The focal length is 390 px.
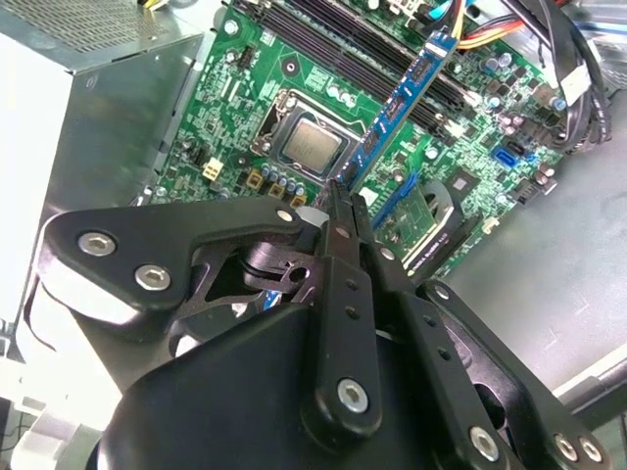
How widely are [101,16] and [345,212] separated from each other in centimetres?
14.6

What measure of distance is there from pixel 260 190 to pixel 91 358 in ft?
0.772

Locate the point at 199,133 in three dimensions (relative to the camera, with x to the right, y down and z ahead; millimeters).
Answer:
(-81, -70, 277)

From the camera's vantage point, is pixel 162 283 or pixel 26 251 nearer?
pixel 162 283

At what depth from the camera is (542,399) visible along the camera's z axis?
92 millimetres

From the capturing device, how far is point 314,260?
0.364 ft

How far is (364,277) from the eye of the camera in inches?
4.02

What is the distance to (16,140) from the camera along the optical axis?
0.135 metres

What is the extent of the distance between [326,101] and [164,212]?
0.641 ft

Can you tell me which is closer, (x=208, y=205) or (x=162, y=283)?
(x=162, y=283)

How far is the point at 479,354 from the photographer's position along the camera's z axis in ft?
0.345

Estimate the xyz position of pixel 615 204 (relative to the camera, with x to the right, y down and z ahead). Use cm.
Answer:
(17.7, -1.6, 22.3)

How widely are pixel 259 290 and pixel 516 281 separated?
21.4cm

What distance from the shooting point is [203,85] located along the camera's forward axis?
0.260 meters

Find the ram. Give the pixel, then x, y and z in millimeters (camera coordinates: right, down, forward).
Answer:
(404, 96), at (40, -59, 169)

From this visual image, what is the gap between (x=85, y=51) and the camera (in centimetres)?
14.0

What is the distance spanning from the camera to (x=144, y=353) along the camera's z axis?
72 mm

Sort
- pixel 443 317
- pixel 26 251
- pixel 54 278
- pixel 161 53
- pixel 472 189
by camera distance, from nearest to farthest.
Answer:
pixel 54 278, pixel 443 317, pixel 26 251, pixel 161 53, pixel 472 189
